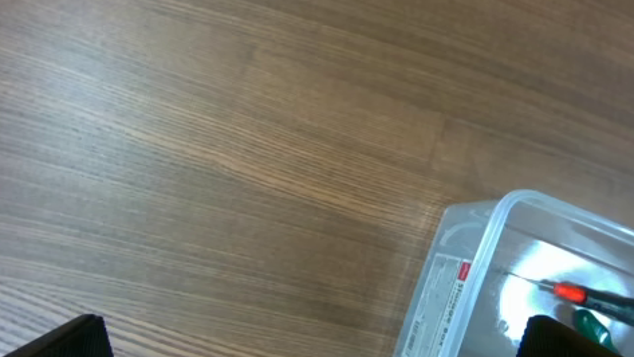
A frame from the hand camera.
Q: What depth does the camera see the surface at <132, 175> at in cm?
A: 31.9 cm
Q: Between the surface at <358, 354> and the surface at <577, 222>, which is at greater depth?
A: The surface at <358, 354>
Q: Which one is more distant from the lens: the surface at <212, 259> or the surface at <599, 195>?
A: The surface at <599, 195>
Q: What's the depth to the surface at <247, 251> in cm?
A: 32.9 cm
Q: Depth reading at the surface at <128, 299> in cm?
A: 31.5 cm
